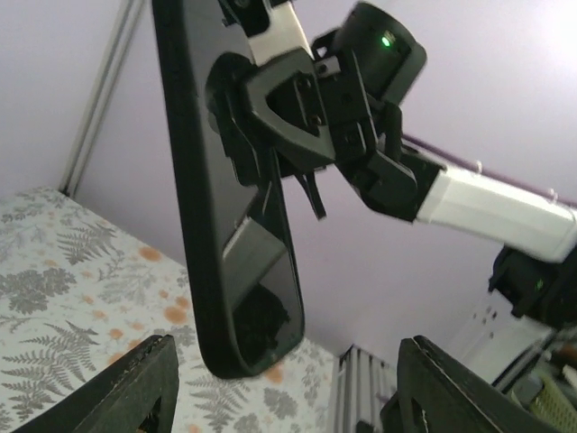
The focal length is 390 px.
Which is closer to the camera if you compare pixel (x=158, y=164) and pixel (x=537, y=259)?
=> Pretty sure it's pixel (x=537, y=259).
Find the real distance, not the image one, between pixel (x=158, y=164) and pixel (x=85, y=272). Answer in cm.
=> I'd say 27.8cm.
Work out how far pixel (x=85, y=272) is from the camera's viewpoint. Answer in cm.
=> I'd estimate 65.0cm.
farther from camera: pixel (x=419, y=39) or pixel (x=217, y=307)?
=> The farther one is pixel (x=419, y=39).
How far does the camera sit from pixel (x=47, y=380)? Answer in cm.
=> Approximately 46.2cm.
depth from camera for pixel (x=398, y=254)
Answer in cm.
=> I'd estimate 79.6cm.
